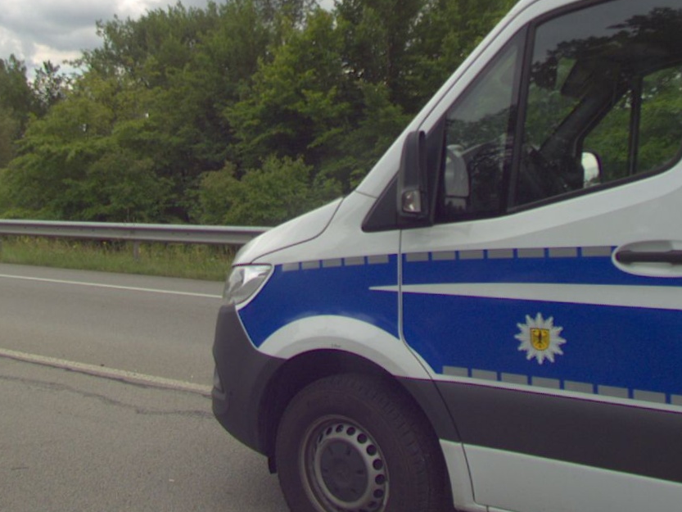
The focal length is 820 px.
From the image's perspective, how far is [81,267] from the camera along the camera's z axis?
13970 millimetres

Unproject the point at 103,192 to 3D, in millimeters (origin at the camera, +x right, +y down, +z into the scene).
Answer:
(-6093, -1562, 20196)

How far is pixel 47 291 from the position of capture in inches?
444

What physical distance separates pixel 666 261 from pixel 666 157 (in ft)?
1.05

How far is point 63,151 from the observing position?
65.7ft

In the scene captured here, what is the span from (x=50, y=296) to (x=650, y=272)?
30.6 feet

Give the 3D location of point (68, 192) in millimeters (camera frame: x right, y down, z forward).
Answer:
(-6950, -1543, 19958)

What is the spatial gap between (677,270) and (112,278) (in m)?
11.3

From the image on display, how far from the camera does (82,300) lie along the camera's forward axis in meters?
10.4

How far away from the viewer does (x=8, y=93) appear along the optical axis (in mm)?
71288

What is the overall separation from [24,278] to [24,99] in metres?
64.4

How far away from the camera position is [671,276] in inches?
105

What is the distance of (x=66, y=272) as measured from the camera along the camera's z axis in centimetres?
1368

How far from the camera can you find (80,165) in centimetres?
2176

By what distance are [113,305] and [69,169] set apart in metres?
12.3

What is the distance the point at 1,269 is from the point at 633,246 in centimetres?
1338

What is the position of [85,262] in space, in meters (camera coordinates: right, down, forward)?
(-5.06, 0.14, 15.68)

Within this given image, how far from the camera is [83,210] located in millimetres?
20842
